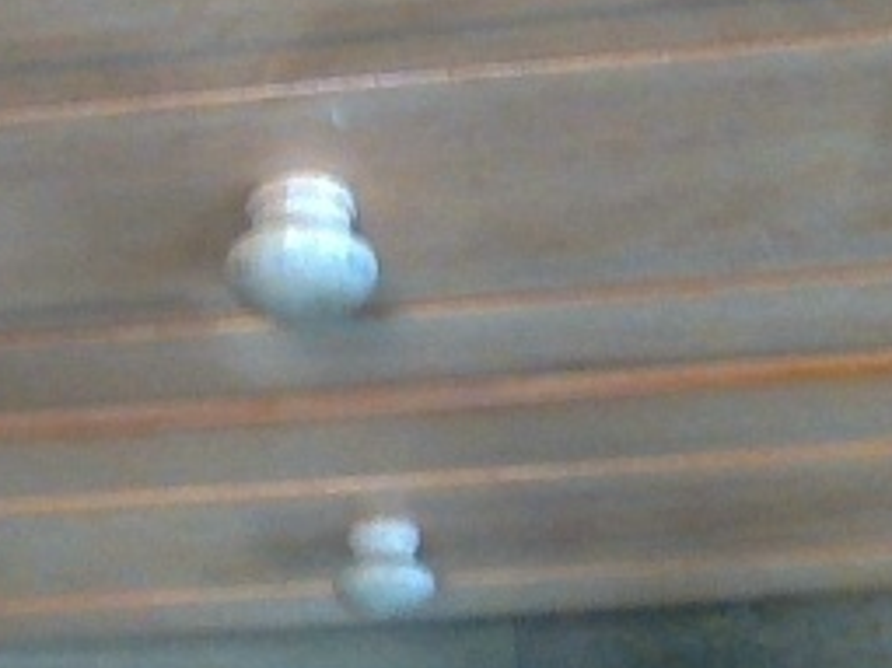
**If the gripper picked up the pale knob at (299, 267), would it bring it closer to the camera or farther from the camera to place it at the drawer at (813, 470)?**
farther

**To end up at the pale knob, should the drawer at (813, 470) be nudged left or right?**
left

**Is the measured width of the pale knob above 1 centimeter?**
yes

